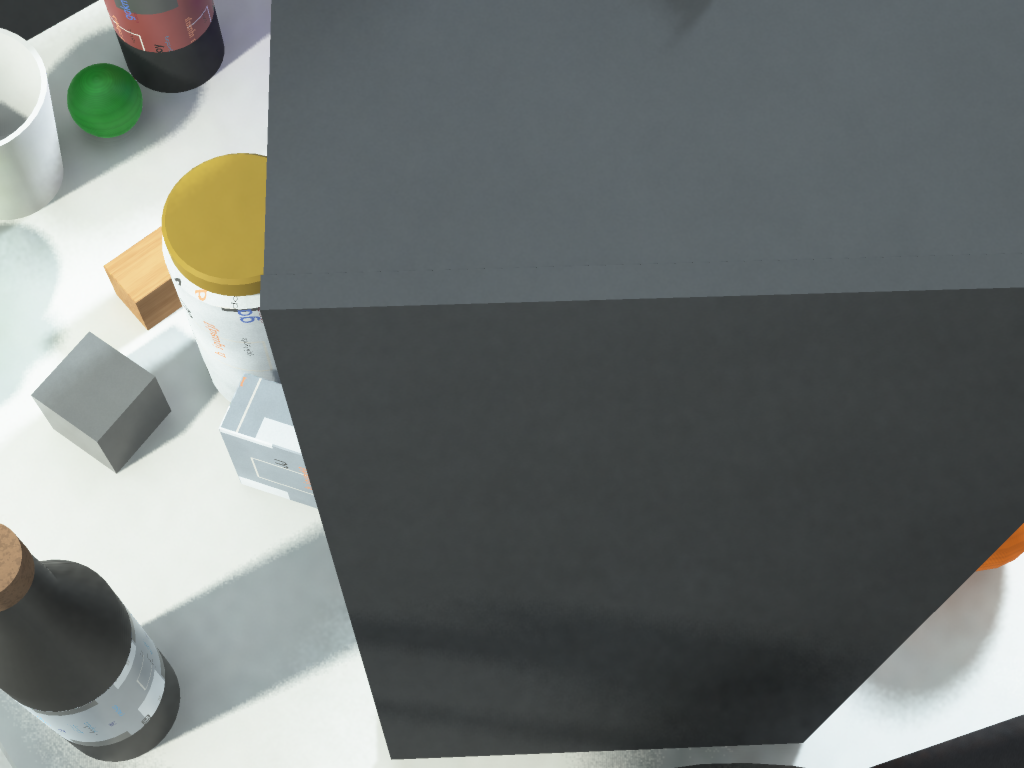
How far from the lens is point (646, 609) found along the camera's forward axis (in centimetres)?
51.2

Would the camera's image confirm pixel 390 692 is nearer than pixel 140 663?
Yes

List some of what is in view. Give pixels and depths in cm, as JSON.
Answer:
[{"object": "block", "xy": [144, 280], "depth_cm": 81.1}]

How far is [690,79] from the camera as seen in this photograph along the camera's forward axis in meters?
0.33

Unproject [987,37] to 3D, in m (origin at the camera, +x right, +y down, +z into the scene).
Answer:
(0.105, -0.077, 0.331)

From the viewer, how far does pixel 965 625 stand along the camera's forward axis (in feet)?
2.54

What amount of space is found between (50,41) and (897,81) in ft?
2.33

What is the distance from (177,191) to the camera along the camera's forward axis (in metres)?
0.70

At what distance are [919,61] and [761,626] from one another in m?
0.26

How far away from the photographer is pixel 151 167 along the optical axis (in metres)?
0.88

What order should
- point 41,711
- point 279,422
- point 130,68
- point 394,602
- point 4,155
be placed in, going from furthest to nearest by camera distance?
point 130,68
point 4,155
point 279,422
point 41,711
point 394,602

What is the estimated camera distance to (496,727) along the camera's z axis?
68.1 centimetres

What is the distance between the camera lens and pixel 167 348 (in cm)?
83.2

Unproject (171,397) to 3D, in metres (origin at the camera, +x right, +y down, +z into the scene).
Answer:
(-0.187, 0.007, 0.820)

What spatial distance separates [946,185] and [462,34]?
0.358ft

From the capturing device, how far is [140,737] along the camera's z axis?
2.346 ft

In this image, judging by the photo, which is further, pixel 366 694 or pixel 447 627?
pixel 366 694

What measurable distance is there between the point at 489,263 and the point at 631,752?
19.31 inches
